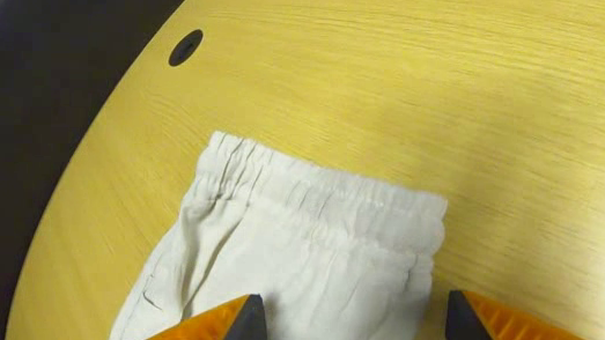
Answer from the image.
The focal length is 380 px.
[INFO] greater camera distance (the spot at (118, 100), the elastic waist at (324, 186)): spot at (118, 100)
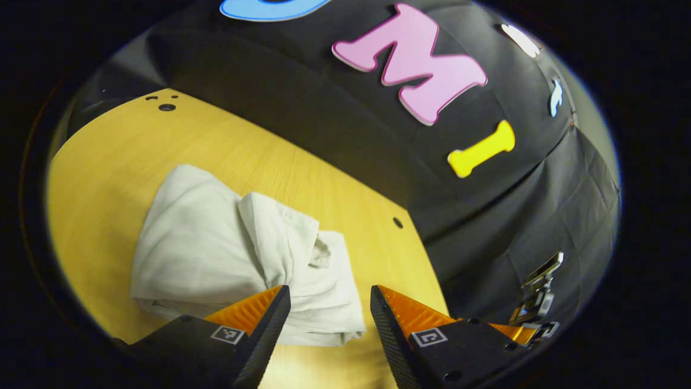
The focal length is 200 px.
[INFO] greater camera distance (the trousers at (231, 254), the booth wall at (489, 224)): booth wall
